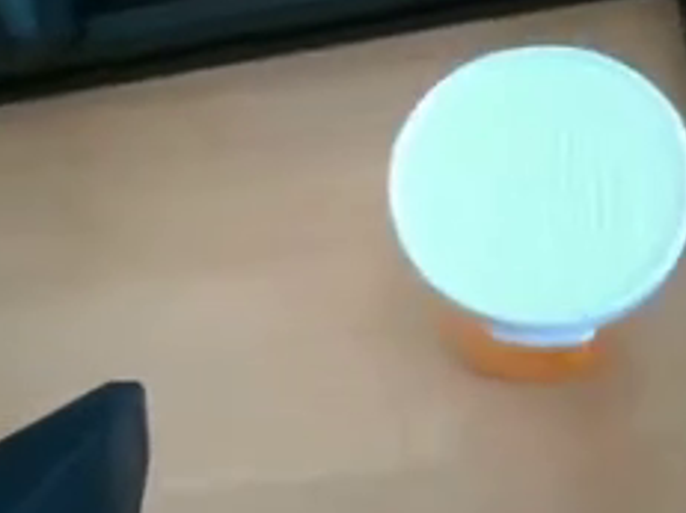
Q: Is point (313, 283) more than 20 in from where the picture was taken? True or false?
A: False.
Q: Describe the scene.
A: A container with a pale, round top and an orange body stands on a light brown surface, seen from above. A dark gripper finger shows at the lower left, and a dark object with a black edge runs along the top left. The picture is rather blurry.
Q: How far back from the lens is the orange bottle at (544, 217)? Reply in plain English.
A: Around 5.6 in.
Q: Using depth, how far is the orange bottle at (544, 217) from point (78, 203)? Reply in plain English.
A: 5.0 in
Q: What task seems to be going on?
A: Reaching for a lidded container
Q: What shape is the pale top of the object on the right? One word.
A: Round
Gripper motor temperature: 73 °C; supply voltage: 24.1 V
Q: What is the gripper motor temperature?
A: The gripper motor temperature is 73 °C.
